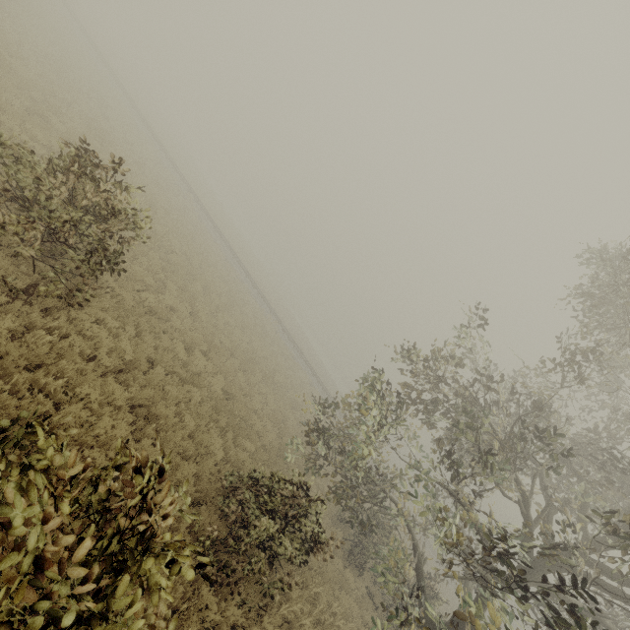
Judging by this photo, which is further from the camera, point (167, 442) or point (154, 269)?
point (154, 269)

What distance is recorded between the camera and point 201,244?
2273 cm

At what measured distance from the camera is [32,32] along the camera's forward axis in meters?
16.5

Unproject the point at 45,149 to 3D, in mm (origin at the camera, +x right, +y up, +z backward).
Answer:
(-8954, 5517, -10477)

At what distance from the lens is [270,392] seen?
57.9 ft

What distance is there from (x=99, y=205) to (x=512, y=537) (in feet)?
35.8

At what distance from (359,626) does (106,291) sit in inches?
550

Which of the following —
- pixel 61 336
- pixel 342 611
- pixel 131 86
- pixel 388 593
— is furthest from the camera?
pixel 131 86

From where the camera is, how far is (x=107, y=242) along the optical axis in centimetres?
671

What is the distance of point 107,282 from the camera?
9.61 meters

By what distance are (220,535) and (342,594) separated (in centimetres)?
662

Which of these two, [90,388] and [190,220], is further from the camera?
[190,220]

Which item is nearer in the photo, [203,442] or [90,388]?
[90,388]

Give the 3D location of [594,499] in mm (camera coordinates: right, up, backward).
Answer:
(7897, -5223, -8914)

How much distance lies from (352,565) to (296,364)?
17349mm

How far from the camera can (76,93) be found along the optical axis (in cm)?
1653

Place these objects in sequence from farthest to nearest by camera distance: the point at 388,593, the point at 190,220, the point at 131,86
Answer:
the point at 131,86 → the point at 190,220 → the point at 388,593

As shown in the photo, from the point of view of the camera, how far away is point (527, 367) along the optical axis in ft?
29.8

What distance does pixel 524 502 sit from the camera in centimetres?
852

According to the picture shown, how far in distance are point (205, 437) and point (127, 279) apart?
237 inches
